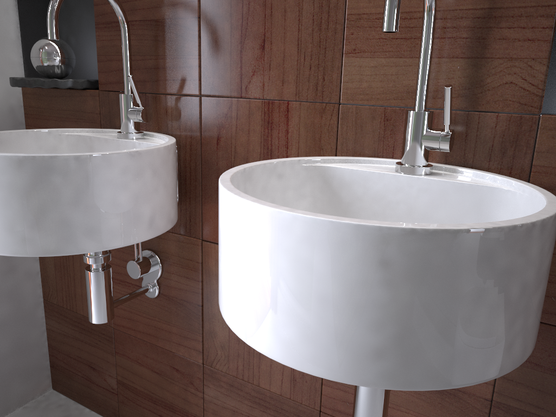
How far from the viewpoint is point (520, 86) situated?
0.70m

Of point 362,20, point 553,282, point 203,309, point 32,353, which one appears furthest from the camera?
point 32,353

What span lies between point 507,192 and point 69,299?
4.01 feet

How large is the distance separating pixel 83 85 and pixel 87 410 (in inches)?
38.1

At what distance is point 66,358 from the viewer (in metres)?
1.48

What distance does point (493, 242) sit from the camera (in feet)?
1.45

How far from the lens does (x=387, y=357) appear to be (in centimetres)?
46

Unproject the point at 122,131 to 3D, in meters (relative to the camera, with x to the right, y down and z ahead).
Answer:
(-0.34, -0.17, 1.05)

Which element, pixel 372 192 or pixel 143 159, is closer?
pixel 372 192

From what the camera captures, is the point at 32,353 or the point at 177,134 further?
the point at 32,353

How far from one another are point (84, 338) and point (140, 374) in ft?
0.74

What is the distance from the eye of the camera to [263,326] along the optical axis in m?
0.51

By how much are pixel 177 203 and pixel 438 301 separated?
0.66m

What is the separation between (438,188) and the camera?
0.71m

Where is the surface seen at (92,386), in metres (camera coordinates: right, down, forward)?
(-0.55, 0.53, 1.44)

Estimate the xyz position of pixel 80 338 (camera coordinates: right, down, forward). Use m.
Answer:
(-0.58, 0.38, 1.42)

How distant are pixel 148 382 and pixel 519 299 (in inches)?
42.3

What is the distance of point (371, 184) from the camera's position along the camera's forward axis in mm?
767

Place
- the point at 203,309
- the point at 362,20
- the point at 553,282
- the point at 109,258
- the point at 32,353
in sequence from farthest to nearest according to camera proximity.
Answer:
the point at 32,353 > the point at 203,309 > the point at 109,258 > the point at 362,20 > the point at 553,282

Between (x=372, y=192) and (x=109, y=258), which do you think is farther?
(x=109, y=258)

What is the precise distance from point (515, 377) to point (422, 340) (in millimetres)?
448

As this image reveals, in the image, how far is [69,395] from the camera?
4.96 ft

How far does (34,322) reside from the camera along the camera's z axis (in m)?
1.47
